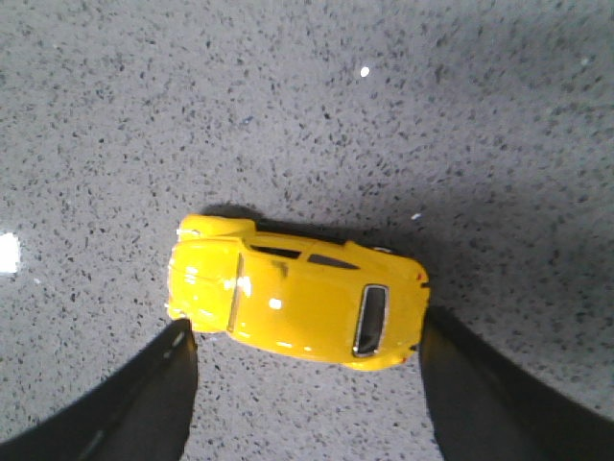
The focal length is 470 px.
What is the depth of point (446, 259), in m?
0.190
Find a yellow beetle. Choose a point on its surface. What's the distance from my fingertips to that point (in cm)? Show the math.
Where the fingertips would meet: pixel (316, 349), depth ≈ 11.7 cm
Yellow beetle: pixel (308, 298), depth ≈ 16.5 cm
Ahead = object depth - fingertip depth = 16.5 - 11.7 = 4.8 cm
Right of the fingertips ≈ -0.1 cm
Down from the fingertips ≈ -0.4 cm
Straight-line distance = √(ahead² + right² + down²) = √(4.8² + (-0.1)² + (-0.4)²) = 4.8 cm
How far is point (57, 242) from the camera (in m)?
0.223
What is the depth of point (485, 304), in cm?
18.7
